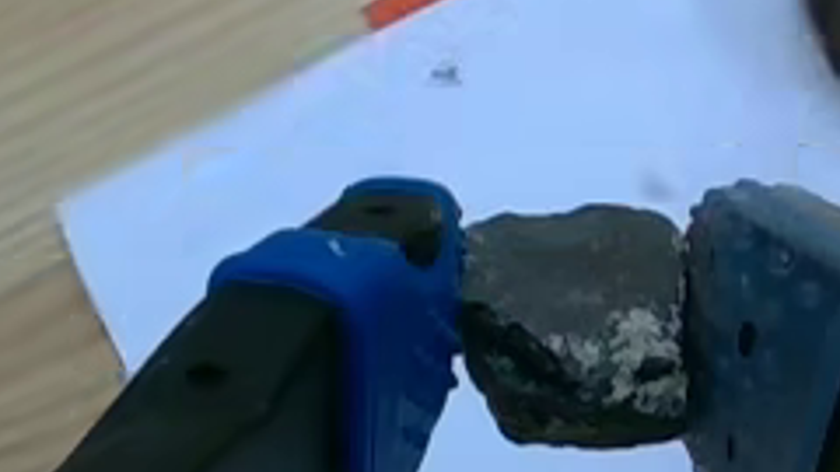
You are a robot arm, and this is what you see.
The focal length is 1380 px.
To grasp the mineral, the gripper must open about 2.2cm.
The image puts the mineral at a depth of 13.3cm.
